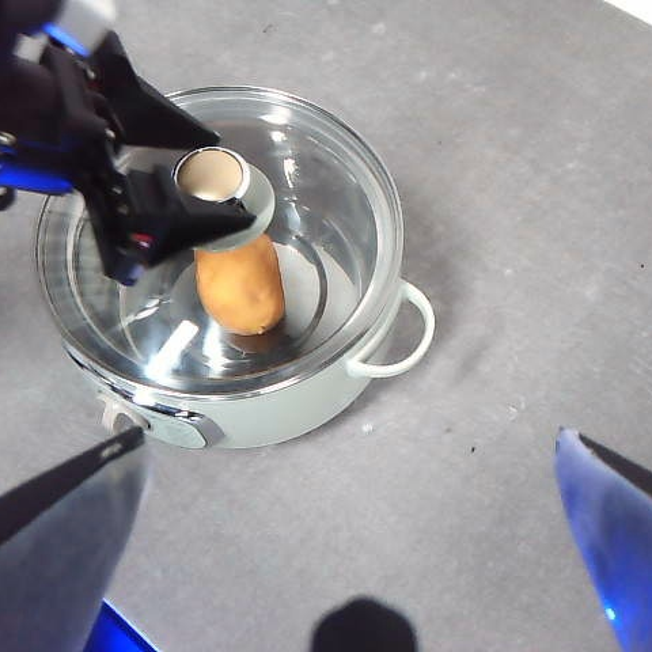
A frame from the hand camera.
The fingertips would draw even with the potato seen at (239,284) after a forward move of 29.5 cm.
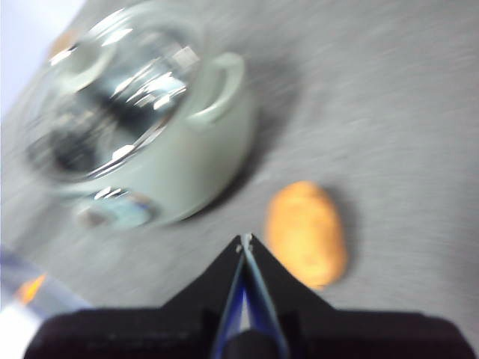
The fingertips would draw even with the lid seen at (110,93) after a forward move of 33.9 cm.
